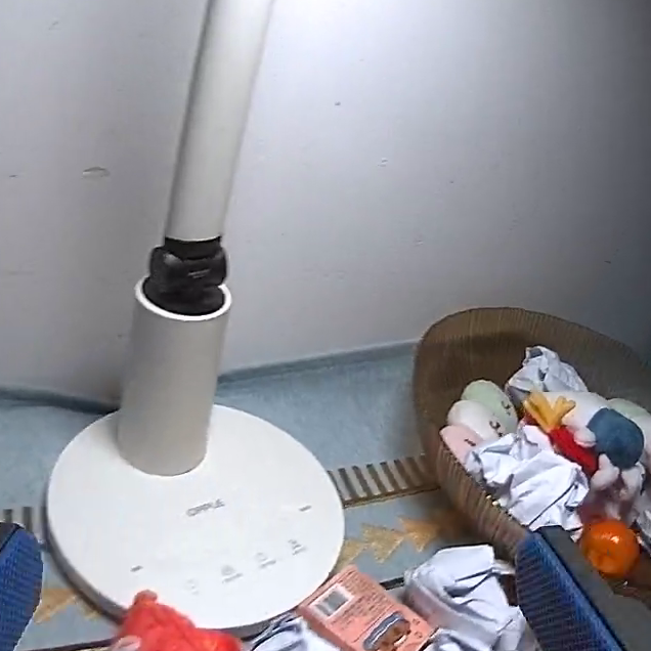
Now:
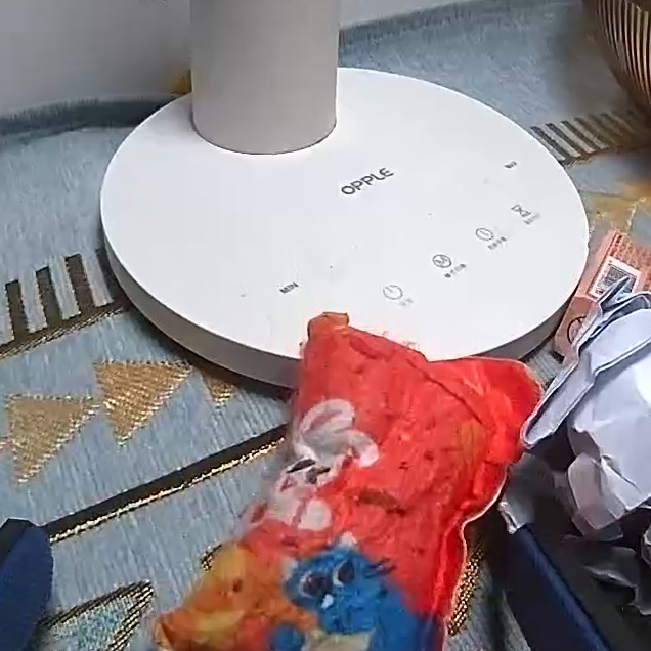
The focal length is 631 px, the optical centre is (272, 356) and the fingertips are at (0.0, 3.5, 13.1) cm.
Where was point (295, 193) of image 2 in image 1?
[160, 507]
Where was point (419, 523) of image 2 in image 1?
out of view
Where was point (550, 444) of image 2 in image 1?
out of view
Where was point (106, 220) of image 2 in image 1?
[49, 492]
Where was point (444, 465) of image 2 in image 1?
out of view
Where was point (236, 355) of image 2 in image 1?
[100, 598]
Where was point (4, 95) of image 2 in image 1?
[5, 375]
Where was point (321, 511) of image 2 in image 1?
out of view
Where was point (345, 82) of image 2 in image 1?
[220, 426]
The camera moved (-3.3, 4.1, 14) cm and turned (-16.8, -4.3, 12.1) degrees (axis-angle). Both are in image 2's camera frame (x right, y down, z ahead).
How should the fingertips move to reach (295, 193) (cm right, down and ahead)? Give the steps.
Match in image 1: (160, 507)
Lens distortion: too large to triangulate
Depth by eye ≈ 18.6 cm
Right of the camera = (x - centre x) · depth / focal length = (295 - 272) · 18.6 / 631 = 0.7 cm
Down from the camera = (y - centre y) · depth / focal length = (193 - 356) · 18.6 / 631 = -4.8 cm
From the fingertips = (right, down, depth) - fingertips = (0.7, -4.8, 18.6) - (0.0, 3.5, 13.1) = (0.7, -8.3, 5.5) cm
Would the fingertips close on that exact spot? no
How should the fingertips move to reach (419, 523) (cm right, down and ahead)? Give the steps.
Match in image 1: out of view, so can't triangulate
Depth by eye ≈ 11.2 cm
Right of the camera ≈ 2.7 cm
Down from the camera ≈ 3.1 cm
From the fingertips = (right, down, depth) - fingertips = (2.7, 3.1, 11.2) - (0.0, 3.5, 13.1) = (2.7, -0.4, -1.9) cm
Would the fingertips close on that exact spot? maybe
